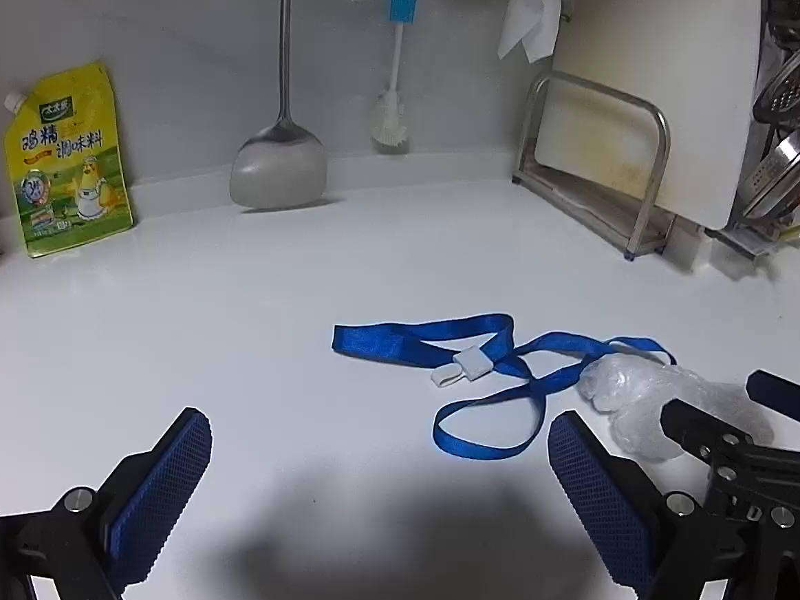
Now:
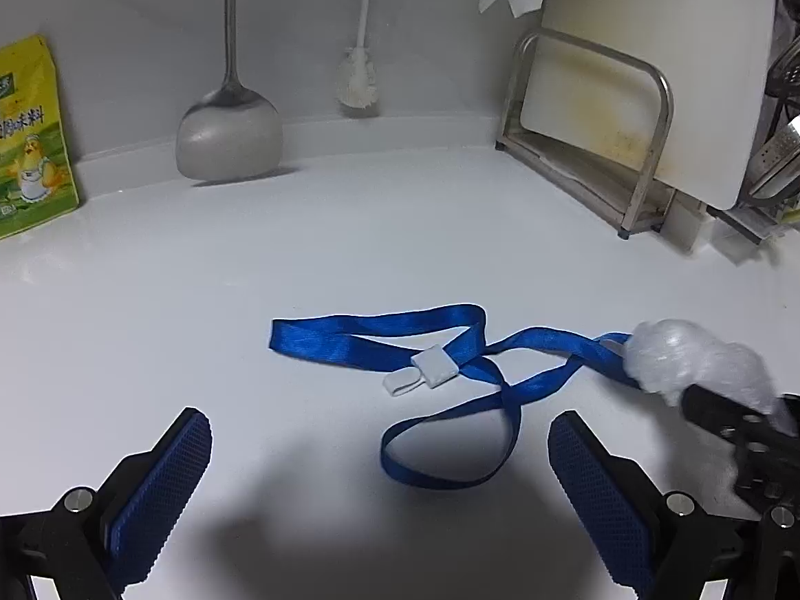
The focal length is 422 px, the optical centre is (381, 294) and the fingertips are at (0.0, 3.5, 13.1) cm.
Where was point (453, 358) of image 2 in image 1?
[489, 356]
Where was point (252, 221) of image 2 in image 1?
[302, 245]
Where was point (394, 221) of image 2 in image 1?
[428, 246]
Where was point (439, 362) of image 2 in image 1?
[476, 359]
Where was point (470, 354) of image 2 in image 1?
[502, 353]
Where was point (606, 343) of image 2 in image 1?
[614, 345]
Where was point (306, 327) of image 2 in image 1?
[363, 332]
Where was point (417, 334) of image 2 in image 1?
[456, 339]
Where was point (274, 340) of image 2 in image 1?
[337, 342]
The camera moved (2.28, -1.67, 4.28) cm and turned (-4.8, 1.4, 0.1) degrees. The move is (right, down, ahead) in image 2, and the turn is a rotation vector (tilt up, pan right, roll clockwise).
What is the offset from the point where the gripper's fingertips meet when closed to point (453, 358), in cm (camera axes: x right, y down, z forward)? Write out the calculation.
In image 1: (489, 356)
Lens distortion: small
With the camera's turn undone = (489, 356) rotated by (4.8, -1.4, -0.1) degrees = (477, 320)
Parallax in y = 320 - 358 = -38 px
Pixels from centre = 320 - 294 = 26 px
Depth = (focal length · move down - pixels from centre · move ahead) / parallax = (422 · (-1.67) - 26 · 4.28) / (-38) = (-704.74 - 111.28) / (-38) = -816.02 / (-38) = 21.5 cm
Right of the camera = (x - centre x) · depth / focal length = (453 - 381) · 21.5 / 422 = 3.7 cm
Down from the camera = (y - centre y) · depth / focal length = (358 - 294) · 21.5 / 422 = 3.3 cm
Offset = (right, down, depth) - fingertips = (3.7, 3.3, 21.5) - (0.0, 3.5, 13.1) = (3.7, -0.2, 8.4) cm
Is that point where the fingertips would close? no
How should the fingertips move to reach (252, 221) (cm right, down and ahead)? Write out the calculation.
In image 1: (302, 245)
Lens distortion: too large to triangulate
Depth ≈ 32.2 cm
Right of the camera ≈ -10.2 cm
Down from the camera ≈ -5.8 cm
Offset = (right, down, depth) - fingertips = (-10.2, -5.8, 32.2) - (0.0, 3.5, 13.1) = (-10.2, -9.3, 19.1) cm
Is that point where the fingertips would close? no
